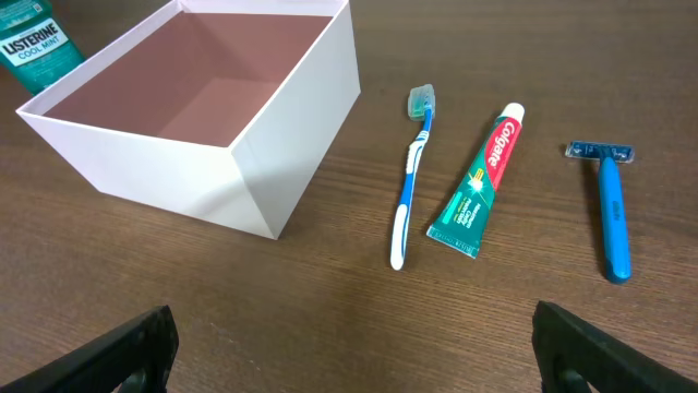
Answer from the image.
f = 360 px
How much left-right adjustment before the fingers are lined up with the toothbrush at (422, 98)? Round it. right by 0.07 metres
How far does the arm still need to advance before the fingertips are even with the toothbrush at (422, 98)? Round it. 0.26 metres
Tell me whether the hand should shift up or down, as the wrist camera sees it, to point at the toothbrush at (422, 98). up
